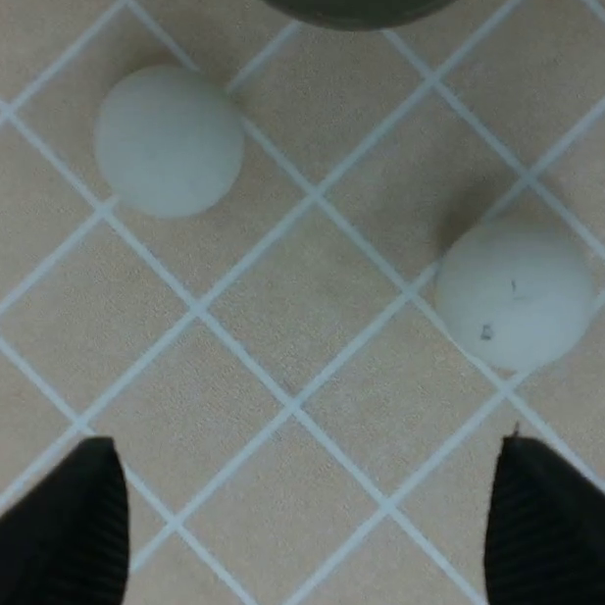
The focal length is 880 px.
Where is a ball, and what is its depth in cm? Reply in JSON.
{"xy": [167, 126], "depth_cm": 22.7}
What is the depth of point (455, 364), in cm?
26.0
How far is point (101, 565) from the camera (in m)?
0.104
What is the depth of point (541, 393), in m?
0.260
